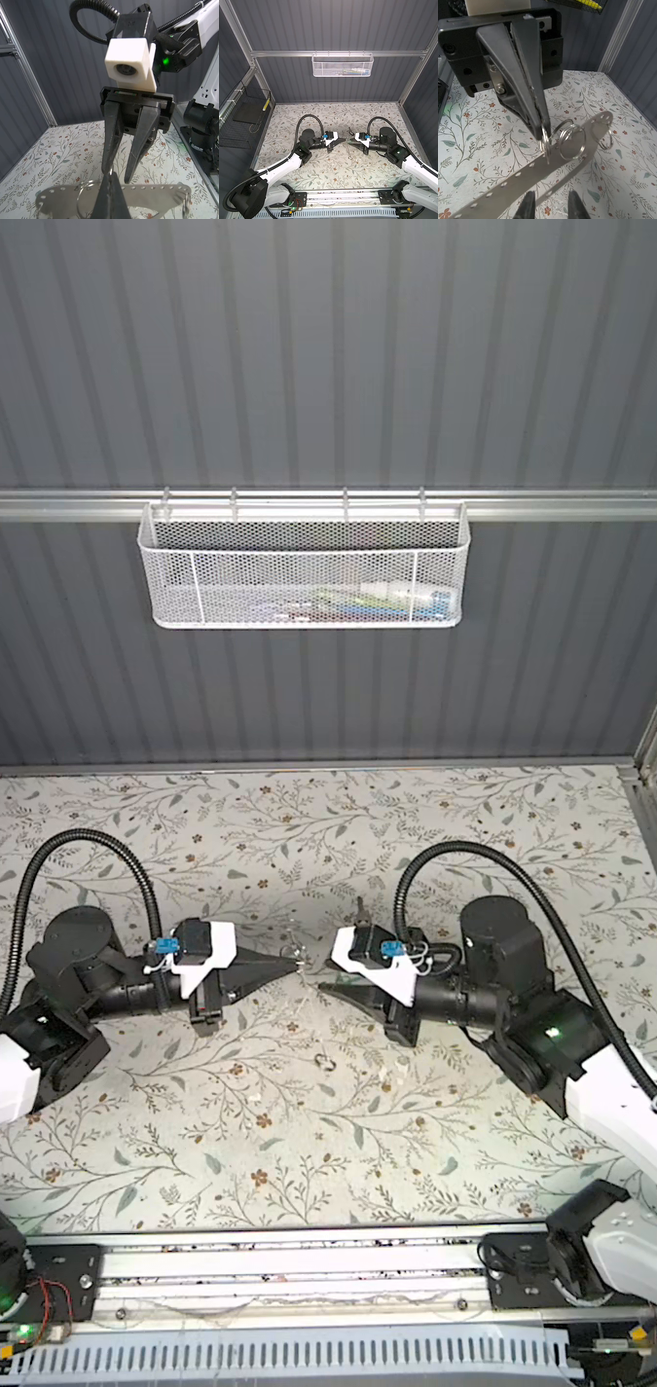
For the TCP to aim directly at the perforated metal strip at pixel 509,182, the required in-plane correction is 2.6 cm left and 1.0 cm up.
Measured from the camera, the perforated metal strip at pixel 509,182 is 9.3 cm away.
